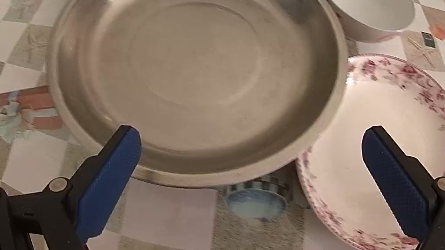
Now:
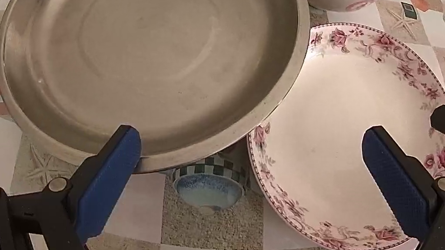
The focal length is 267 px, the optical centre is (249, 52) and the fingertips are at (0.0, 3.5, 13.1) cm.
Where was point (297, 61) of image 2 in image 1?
[339, 91]
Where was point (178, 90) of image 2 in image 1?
[229, 113]
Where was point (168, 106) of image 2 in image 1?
[220, 127]
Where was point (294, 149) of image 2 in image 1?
[331, 166]
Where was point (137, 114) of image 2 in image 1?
[190, 134]
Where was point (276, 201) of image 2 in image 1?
[320, 211]
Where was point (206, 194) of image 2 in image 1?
[254, 207]
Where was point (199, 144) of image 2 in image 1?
[253, 165]
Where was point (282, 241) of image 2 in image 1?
[321, 248]
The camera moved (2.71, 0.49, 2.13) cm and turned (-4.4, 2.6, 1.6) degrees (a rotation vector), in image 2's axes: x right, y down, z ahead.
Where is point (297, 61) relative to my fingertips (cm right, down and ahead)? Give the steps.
In image 1: (339, 91)
Lens distortion: too large to triangulate
Depth by eye ≈ 15.6 cm
Right of the camera = (x − centre x) × depth ÷ focal length = (297 − 249) × 15.6 ÷ 267 = 2.8 cm
Down from the camera = (y − centre y) × depth ÷ focal length = (61 − 52) × 15.6 ÷ 267 = 0.5 cm
Offset = (right, down, depth) − fingertips = (2.8, 0.5, 15.6) − (0.0, 3.5, 13.1) = (2.8, -3.0, 2.5) cm
Is that point where the fingertips would close? no
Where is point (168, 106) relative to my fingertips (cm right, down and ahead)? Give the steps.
In image 1: (220, 127)
Lens distortion: too large to triangulate
Depth by eye ≈ 16.5 cm
Right of the camera ≈ -5.3 cm
Down from the camera ≈ 3.5 cm
Offset = (right, down, depth) − fingertips = (-5.3, 3.5, 16.5) − (0.0, 3.5, 13.1) = (-5.3, 0.0, 3.4) cm
Is that point where the fingertips would close? no
